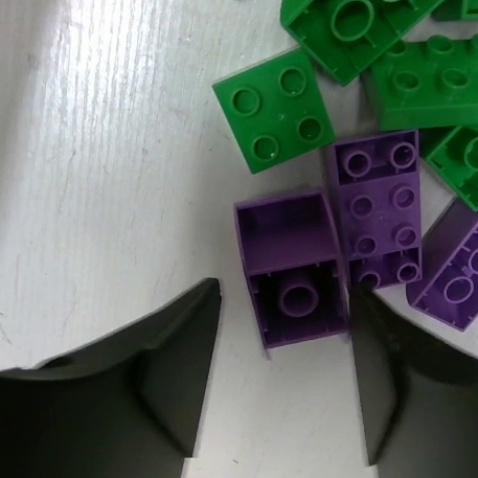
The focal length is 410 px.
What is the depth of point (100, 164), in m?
0.150
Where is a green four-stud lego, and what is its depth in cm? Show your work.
Pixel: (271, 103)
Endpoints: (257, 65), (295, 155)
Span in the image = sqrt((295 - 257)^2 + (155 - 65)^2) = 98 px
Physical span ≈ 3.0 cm
Distance from the camera = focal length * physical span / span in the image = 410 * 3.0 / 98 = 12.6 cm
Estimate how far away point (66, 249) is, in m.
0.162
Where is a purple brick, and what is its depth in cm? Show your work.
Pixel: (371, 171)
Endpoints: (370, 137), (382, 286)
Span in the image = sqrt((382 - 370)^2 + (286 - 137)^2) = 149 px
Physical span ≈ 5.9 cm
Distance from the camera = focal length * physical span / span in the image = 410 * 5.9 / 149 = 16.2 cm
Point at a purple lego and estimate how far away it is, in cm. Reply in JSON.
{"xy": [476, 250], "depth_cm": 16.4}
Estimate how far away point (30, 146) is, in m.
0.144
